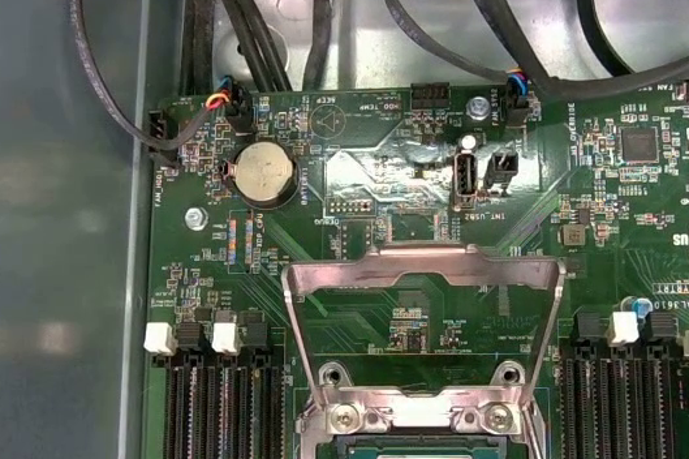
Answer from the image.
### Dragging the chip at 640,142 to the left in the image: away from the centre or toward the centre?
toward the centre

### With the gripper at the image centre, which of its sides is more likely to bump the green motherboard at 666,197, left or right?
right

